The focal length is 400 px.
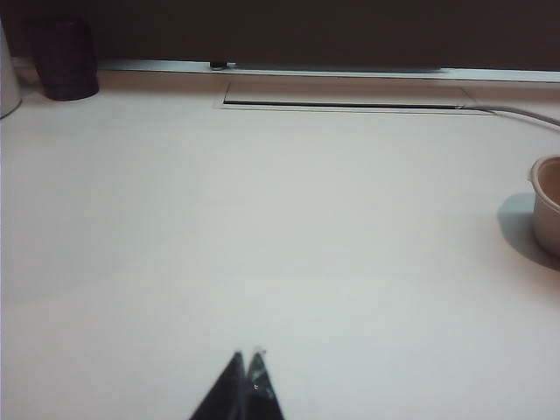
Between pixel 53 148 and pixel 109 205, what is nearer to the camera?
pixel 109 205

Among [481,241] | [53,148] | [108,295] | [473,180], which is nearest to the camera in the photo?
[108,295]

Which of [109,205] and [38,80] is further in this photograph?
[38,80]

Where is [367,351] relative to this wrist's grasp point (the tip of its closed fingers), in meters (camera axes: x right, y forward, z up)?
(0.058, 0.146, -0.047)

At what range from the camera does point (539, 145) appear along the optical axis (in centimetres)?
47.6

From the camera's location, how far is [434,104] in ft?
1.890

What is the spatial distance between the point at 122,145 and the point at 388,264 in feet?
1.055

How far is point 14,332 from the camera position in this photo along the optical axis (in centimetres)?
24.5

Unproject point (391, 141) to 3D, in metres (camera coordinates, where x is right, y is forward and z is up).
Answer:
(0.125, 0.477, 0.084)

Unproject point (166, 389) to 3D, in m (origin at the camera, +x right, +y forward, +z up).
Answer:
(-0.066, 0.218, -0.098)

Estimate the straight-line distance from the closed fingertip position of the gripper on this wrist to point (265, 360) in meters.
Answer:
0.148

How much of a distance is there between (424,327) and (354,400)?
7.1 centimetres

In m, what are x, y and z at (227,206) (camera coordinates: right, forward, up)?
(-0.054, 0.359, 0.004)

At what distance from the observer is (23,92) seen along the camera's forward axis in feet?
1.883

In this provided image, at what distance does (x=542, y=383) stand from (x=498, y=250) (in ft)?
0.384

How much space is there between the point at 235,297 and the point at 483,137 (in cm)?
38.3

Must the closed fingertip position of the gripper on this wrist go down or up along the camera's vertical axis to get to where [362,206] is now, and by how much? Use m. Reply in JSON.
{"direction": "up", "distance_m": 0.042}

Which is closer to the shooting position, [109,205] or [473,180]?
[109,205]

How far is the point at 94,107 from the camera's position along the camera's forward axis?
0.538m

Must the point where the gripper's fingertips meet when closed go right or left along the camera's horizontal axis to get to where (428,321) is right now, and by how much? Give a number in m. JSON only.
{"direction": "right", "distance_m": 0.101}

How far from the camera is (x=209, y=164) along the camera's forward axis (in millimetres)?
420

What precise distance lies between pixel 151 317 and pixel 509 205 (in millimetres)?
325

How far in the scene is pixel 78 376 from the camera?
223mm

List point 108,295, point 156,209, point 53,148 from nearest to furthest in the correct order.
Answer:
point 108,295 → point 156,209 → point 53,148

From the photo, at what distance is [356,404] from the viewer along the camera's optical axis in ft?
0.703

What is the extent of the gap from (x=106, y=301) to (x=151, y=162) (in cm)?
19.1

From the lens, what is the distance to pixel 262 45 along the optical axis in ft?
2.069
